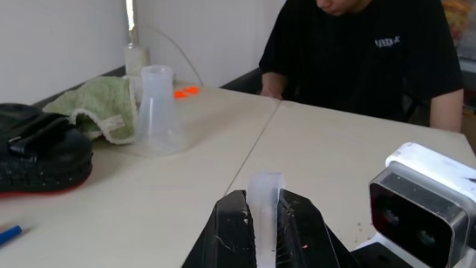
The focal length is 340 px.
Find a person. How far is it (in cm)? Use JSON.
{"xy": [365, 31], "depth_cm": 90.2}
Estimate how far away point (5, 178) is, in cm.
41.0
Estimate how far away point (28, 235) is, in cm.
38.6
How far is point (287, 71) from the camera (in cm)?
109.3
